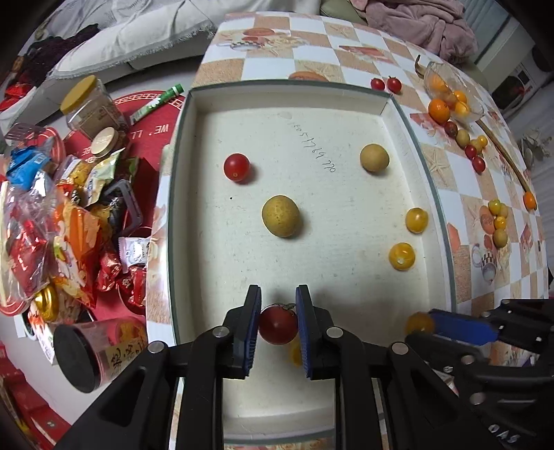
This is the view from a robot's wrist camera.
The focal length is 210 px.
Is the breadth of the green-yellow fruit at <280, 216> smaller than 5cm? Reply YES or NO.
YES
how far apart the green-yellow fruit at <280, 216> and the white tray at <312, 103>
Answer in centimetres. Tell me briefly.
Best guess: 13.7cm.
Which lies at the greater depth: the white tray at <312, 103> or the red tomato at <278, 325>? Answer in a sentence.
The white tray is further.
